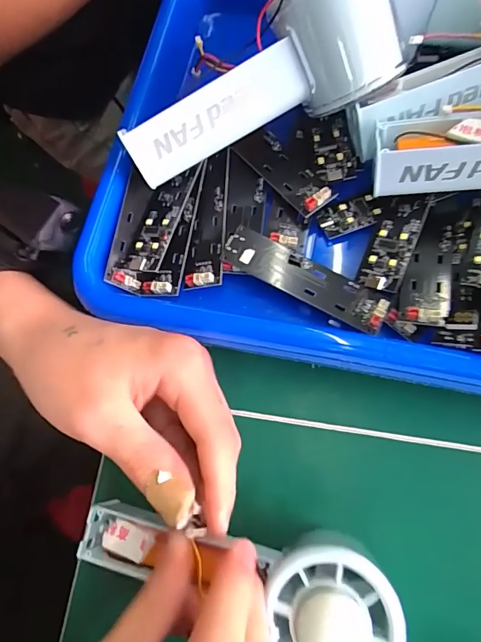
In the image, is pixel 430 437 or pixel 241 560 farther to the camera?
pixel 430 437

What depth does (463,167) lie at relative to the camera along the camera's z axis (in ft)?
0.697

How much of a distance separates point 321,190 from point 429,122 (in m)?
0.061

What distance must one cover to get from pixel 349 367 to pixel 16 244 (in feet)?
0.645

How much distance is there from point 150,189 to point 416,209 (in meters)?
0.147

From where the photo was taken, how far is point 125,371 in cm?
19.3

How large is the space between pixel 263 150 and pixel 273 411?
162mm

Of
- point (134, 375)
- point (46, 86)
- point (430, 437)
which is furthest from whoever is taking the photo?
point (46, 86)

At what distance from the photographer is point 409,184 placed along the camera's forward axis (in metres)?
0.225

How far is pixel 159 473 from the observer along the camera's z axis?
0.586ft

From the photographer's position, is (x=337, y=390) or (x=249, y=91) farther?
(x=337, y=390)

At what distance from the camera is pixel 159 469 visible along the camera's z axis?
0.180 m

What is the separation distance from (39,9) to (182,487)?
1.181 feet

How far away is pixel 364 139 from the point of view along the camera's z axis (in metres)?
0.238

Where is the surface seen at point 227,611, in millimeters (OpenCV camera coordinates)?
(-5, 104, 153)

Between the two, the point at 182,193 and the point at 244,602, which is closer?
the point at 244,602

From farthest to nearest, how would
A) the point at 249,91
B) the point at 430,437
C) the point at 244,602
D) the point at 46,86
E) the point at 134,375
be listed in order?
1. the point at 46,86
2. the point at 430,437
3. the point at 249,91
4. the point at 134,375
5. the point at 244,602

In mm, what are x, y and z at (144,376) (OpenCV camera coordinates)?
(-43, 25, 193)

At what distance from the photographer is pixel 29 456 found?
332 mm

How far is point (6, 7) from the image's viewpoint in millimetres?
326

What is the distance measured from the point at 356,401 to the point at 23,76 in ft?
1.618

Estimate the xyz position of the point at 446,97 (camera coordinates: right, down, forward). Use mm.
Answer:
(106, -116, 228)

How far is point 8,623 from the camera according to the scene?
294mm
